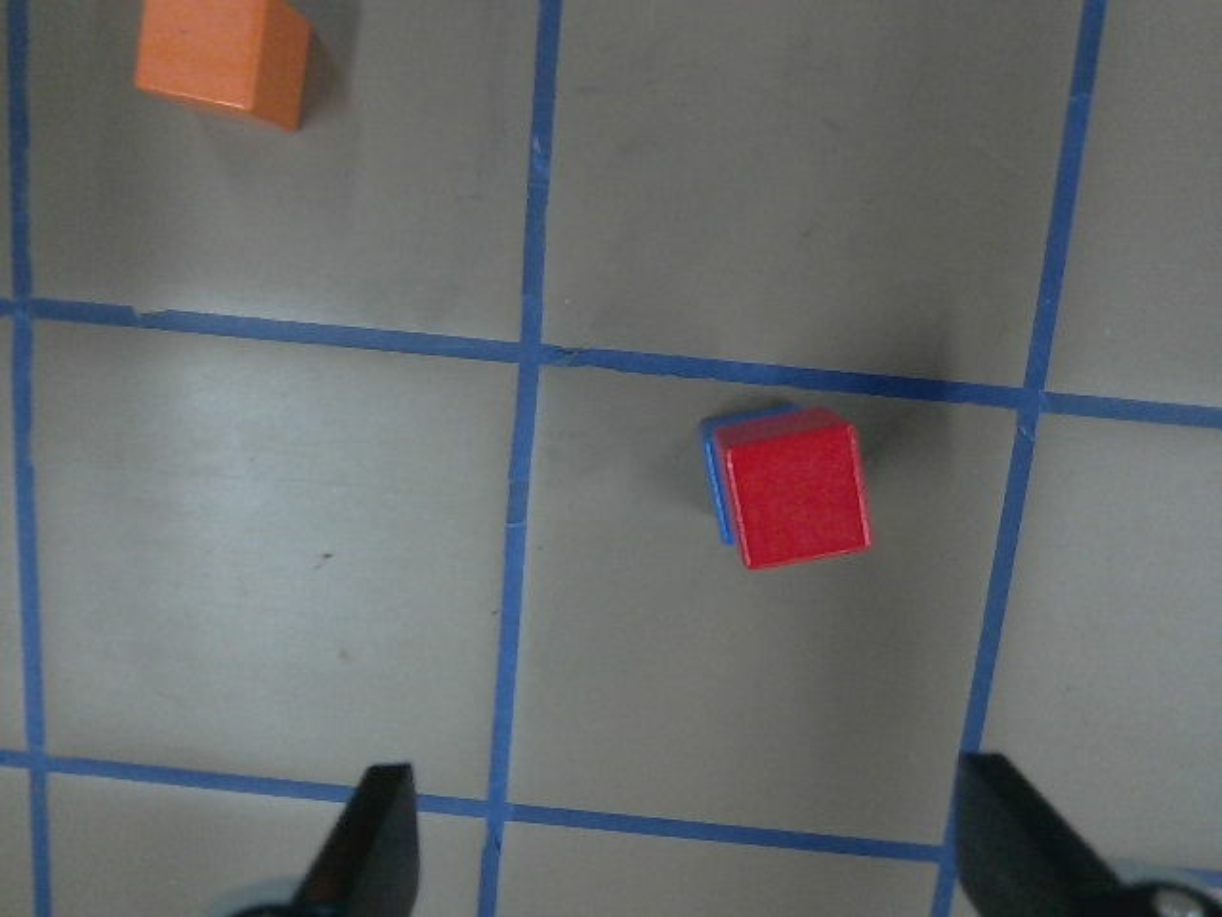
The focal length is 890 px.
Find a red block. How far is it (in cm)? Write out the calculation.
Location: (791, 467)
Edges: (728, 498), (862, 475)
Size in the image = √((862 − 728)² + (498 − 475)²) = 136 px
True size ≈ 5.0 cm
Depth = focal length × true size / size in the image = 890 × 5.0 / 136 = 32.7 cm
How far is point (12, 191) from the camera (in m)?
0.41
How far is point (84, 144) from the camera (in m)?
0.41
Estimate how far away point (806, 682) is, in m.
0.45
